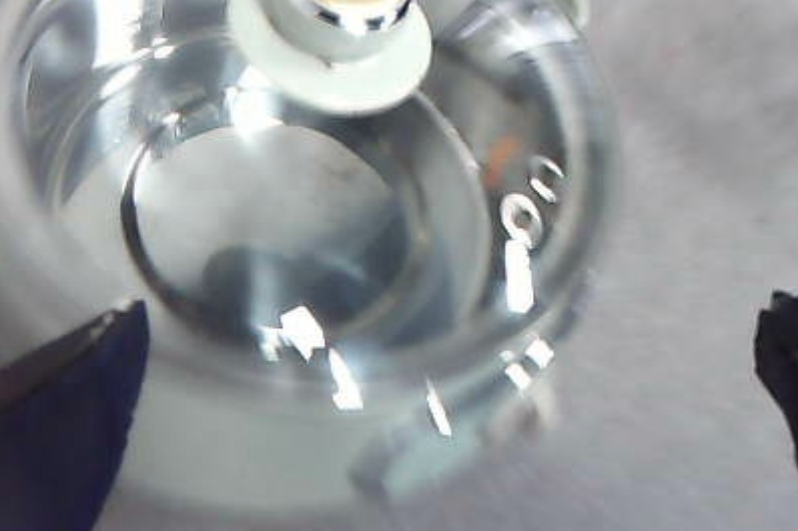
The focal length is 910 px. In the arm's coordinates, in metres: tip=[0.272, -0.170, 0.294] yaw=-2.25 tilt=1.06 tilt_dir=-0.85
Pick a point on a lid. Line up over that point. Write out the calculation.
Lid: pixel (283, 121)
Going straight down, the gripper lands: below the image
Gap right in the image ≈ -0.021 m
Gap up in the image ≈ 0.240 m
Image right, in the arm's axes = (cos(yaw), sin(yaw)) = (cos(-2.25), sin(-2.25)) = (-0.628, -0.778)
Image up, in the arm's axes = (-sin(yaw), cos(yaw)) = (0.778, -0.628)
Move = gap right × image right + gap up × image up = -0.021 × (-0.628, -0.778) + 0.240 × (0.778, -0.628) = (0.200, -0.134) m
Target = tip + move = (0.272, -0.170) + (0.200, -0.134) = (0.472, -0.304) m
Length of the move = √(0.200² + (-0.134)²) = 0.241 m
Lined up already (within 0.02 m)? 0.241 ≥ 0.02, so no
